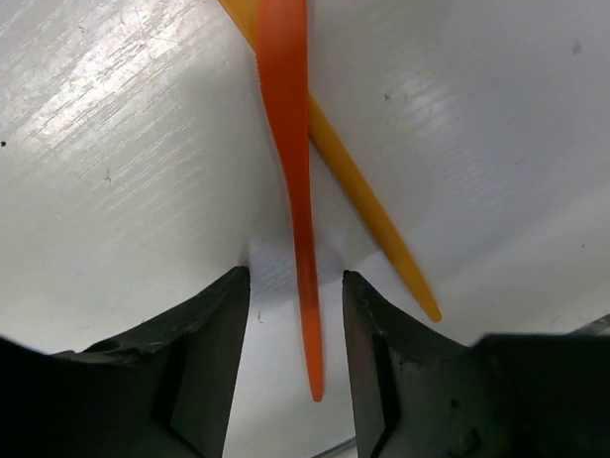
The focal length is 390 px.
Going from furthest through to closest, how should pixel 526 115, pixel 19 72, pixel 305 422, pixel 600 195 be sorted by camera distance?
pixel 305 422 → pixel 600 195 → pixel 526 115 → pixel 19 72

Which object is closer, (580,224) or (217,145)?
(217,145)

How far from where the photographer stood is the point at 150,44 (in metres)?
0.106

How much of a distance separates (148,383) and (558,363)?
0.184 ft

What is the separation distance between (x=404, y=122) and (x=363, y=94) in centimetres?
1.7

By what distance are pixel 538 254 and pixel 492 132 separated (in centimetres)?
6.4

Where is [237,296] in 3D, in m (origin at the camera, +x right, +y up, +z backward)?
(-0.022, -0.022, -0.129)

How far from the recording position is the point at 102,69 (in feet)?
0.356

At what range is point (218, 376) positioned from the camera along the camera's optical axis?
0.343 feet

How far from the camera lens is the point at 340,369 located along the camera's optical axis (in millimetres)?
188

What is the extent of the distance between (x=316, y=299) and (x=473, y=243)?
0.068 metres

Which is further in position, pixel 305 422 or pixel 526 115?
pixel 305 422

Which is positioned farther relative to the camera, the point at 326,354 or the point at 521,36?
the point at 326,354

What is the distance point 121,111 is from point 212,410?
0.088m

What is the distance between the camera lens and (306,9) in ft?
0.344

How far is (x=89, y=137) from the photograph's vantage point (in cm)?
11.8

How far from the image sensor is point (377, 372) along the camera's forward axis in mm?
66

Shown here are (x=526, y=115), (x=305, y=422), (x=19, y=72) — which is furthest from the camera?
(x=305, y=422)

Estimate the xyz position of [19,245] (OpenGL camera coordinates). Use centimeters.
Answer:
(-9.9, -0.6, -13.4)

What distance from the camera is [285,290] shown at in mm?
158

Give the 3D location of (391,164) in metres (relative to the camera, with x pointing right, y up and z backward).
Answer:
(0.030, 0.022, -0.133)

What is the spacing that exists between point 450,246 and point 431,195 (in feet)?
0.086

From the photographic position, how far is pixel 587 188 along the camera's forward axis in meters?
0.148
